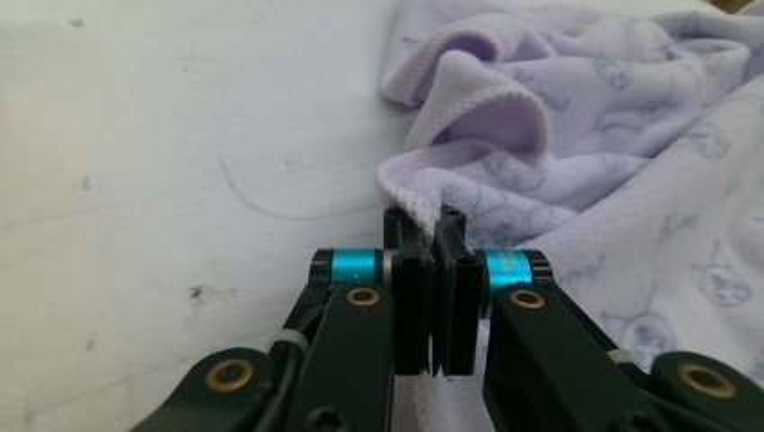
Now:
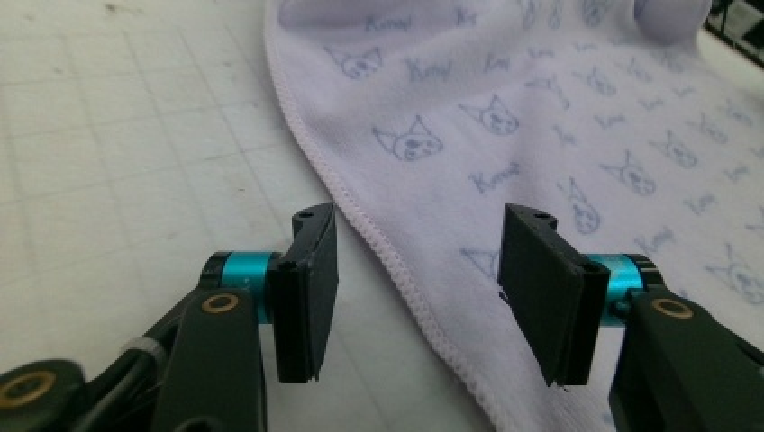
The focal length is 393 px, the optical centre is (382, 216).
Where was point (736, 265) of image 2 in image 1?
out of view
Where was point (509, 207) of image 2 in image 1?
moved
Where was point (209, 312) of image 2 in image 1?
on the gripper
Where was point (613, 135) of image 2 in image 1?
out of view
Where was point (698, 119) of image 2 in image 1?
out of view
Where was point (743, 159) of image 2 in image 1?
out of view
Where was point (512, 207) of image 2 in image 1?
moved
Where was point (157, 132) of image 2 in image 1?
out of view
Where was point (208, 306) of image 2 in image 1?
on the gripper
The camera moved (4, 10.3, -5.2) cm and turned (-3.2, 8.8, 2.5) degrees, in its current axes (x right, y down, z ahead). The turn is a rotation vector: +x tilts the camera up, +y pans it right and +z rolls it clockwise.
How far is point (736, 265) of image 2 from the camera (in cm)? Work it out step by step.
Same point in image 1: out of view, so can't triangulate
Depth: about 17.5 cm
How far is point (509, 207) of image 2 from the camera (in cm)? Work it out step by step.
Same point in image 1: it moved, so can't triangulate
Depth: about 9.6 cm
